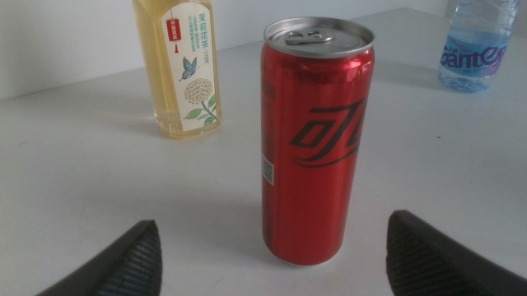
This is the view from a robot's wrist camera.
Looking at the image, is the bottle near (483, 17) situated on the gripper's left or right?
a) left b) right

b)

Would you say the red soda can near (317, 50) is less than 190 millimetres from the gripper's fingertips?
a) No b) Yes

b)

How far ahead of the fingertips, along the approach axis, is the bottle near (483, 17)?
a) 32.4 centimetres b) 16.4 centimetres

a)

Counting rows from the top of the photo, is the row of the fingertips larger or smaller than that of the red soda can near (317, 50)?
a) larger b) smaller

a)

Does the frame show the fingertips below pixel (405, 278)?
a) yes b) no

b)

